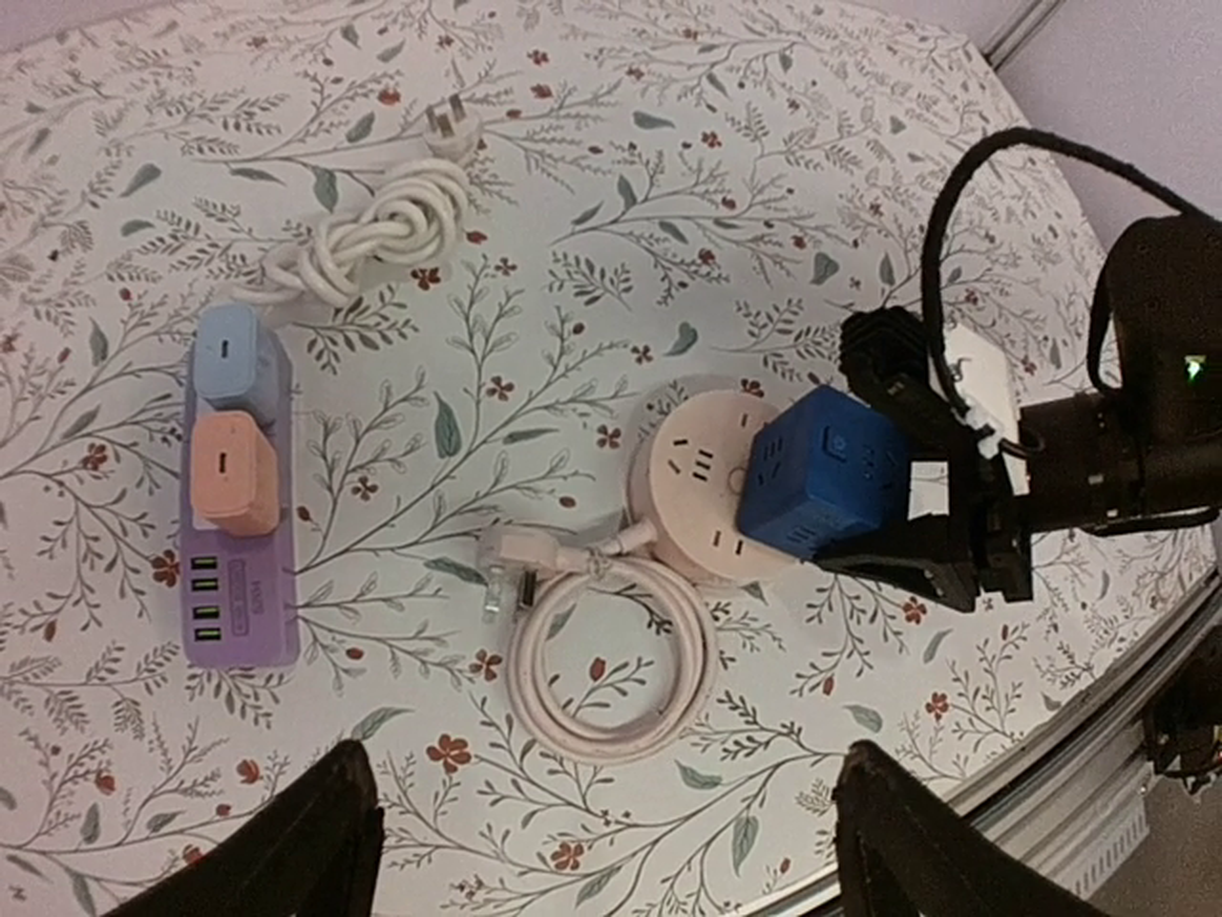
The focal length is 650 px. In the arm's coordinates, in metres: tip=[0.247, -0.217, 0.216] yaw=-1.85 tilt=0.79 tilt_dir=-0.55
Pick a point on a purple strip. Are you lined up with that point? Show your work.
Purple strip: pixel (239, 554)
Spot straight below the gripper: (487, 699)
Error right in the image ≈ -0.115 m
Error up in the image ≈ 0.056 m
Image right, in the arm's axes = (cos(yaw), sin(yaw)) = (cos(-1.85), sin(-1.85)) = (-0.276, -0.961)
Image up, in the arm's axes = (-sin(yaw), cos(yaw)) = (0.961, -0.276)
Move = error right × image right + error up × image up = -0.115 × (-0.276, -0.961) + 0.056 × (0.961, -0.276) = (0.086, 0.095) m
Goal = tip + move = (0.247, -0.217) + (0.086, 0.095) = (0.333, -0.122) m
Distance to move = √(0.086² + 0.095²) = 0.128 m
Lined up (within 0.02 m)? 0.128 ≥ 0.02, so no
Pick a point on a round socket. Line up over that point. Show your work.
Round socket: pixel (686, 478)
Spot straight below the gripper: (487, 699)
Error right in the image ≈ 0.092 m
Error up in the image ≈ 0.110 m
Image right, in the arm's axes = (cos(yaw), sin(yaw)) = (cos(-1.85), sin(-1.85)) = (-0.276, -0.961)
Image up, in the arm's axes = (-sin(yaw), cos(yaw)) = (0.961, -0.276)
Move = error right × image right + error up × image up = 0.092 × (-0.276, -0.961) + 0.110 × (0.961, -0.276) = (0.080, -0.119) m
Goal = tip + move = (0.247, -0.217) + (0.080, -0.119) = (0.327, -0.336) m
Distance to move = √(0.080² + (-0.119)²) = 0.143 m
Lined up before moving (within 0.02 m)? 0.143 ≥ 0.02, so no
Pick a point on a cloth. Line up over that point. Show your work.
Cloth: pixel (766, 193)
Spot straight below the gripper: (487, 699)
Error right in the image ≈ 0.175 m
Error up in the image ≈ 0.330 m
Image right, in the arm's axes = (cos(yaw), sin(yaw)) = (cos(-1.85), sin(-1.85)) = (-0.276, -0.961)
Image up, in the arm's axes = (-sin(yaw), cos(yaw)) = (0.961, -0.276)
Move = error right × image right + error up × image up = 0.175 × (-0.276, -0.961) + 0.330 × (0.961, -0.276) = (0.269, -0.259) m
Goal = tip + move = (0.247, -0.217) + (0.269, -0.259) = (0.516, -0.476) m
Distance to move = √(0.269² + (-0.259)²) = 0.373 m
Lined up before moving (within 0.02 m)? 0.373 ≥ 0.02, so no
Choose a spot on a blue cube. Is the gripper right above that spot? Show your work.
Blue cube: pixel (816, 490)
Spot straight below the gripper: (487, 699)
Error right in the image ≈ 0.124 m
Error up in the image ≈ 0.089 m
Image right, in the arm's axes = (cos(yaw), sin(yaw)) = (cos(-1.85), sin(-1.85)) = (-0.276, -0.961)
Image up, in the arm's axes = (-sin(yaw), cos(yaw)) = (0.961, -0.276)
Move = error right × image right + error up × image up = 0.124 × (-0.276, -0.961) + 0.089 × (0.961, -0.276) = (0.051, -0.144) m
Goal = tip + move = (0.247, -0.217) + (0.051, -0.144) = (0.298, -0.361) m
Distance to move = √(0.051² + (-0.144)²) = 0.153 m
Lined up (within 0.02 m)? 0.153 ≥ 0.02, so no
